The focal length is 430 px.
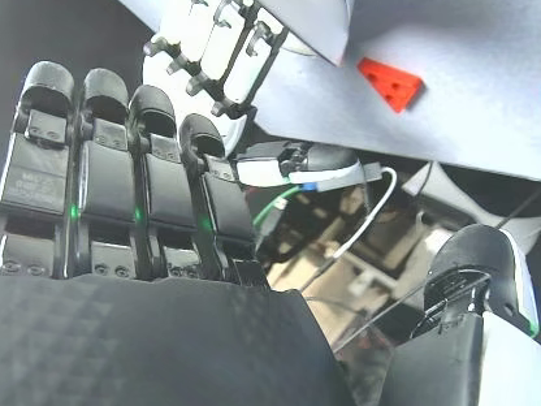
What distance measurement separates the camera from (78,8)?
813mm

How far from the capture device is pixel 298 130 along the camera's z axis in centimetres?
67.9

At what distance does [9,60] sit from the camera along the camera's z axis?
2.539 ft

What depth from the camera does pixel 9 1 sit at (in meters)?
0.754

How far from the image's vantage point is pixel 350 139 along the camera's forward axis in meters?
0.549
